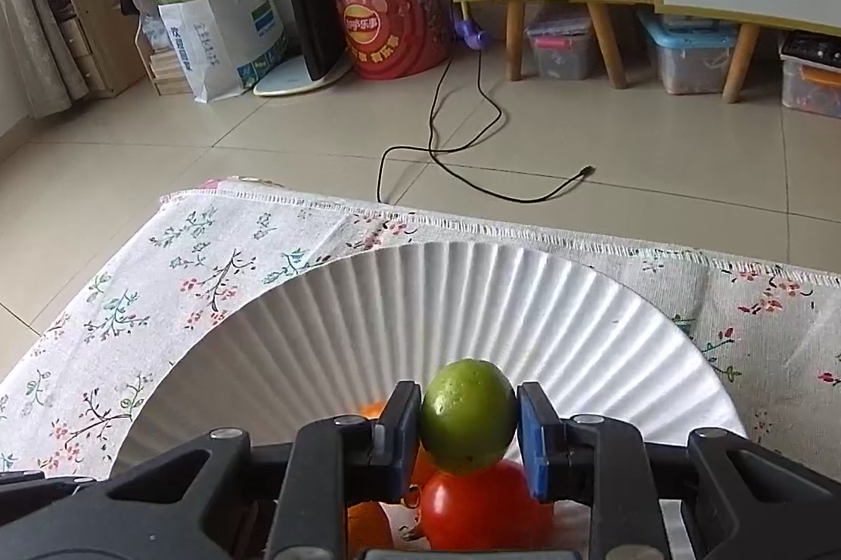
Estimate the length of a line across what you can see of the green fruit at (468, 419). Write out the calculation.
True size: about 2.6 cm
Endpoints: (468, 359), (468, 472)
Size in pixels = 472 - 359 = 113 px
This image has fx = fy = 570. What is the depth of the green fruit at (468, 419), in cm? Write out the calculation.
Depth = focal length * true size / size in pixels = 570 * 2.6 / 113 = 13.1 cm
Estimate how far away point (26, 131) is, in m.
1.673
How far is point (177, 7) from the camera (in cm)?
120.1
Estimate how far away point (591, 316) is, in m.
0.187
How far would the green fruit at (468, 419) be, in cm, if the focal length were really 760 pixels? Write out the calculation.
Depth = focal length * true size / size in pixels = 760 * 2.6 / 113 = 17.5 cm
